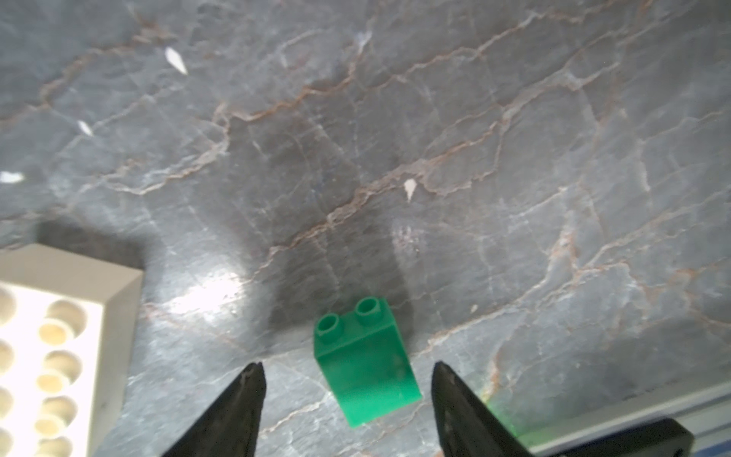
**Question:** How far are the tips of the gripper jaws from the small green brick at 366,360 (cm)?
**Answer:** 0.7 centimetres

